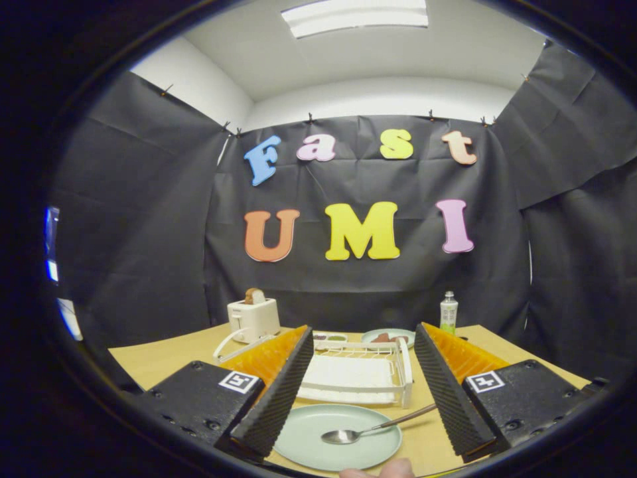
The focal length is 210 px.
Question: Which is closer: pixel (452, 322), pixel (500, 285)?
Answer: pixel (452, 322)

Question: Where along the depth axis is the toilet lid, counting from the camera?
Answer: no toilet lid in this image

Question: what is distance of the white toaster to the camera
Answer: 64.9 cm

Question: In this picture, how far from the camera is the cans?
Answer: not found

